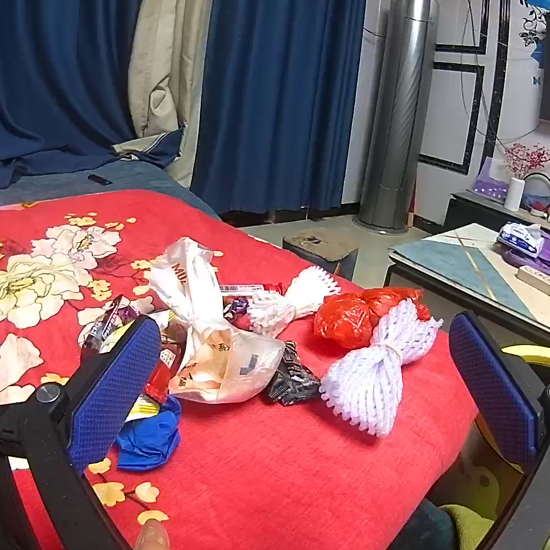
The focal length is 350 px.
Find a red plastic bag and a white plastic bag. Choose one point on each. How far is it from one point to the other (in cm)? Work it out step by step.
Red plastic bag: pixel (344, 316), depth ≈ 30.5 cm
White plastic bag: pixel (229, 365), depth ≈ 20.9 cm
Difference in the image plane ≈ 8.4 cm
Depth difference = 30.5 - 20.9 = 9.6 cm
Distance = √(difference in the image plane² + depth difference²) = √(8.4² + 9.6²) = 12.8 cm
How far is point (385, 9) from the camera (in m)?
2.330
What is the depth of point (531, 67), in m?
1.819
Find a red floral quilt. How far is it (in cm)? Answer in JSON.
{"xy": [235, 492], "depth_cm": 16.3}
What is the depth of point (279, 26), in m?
1.862
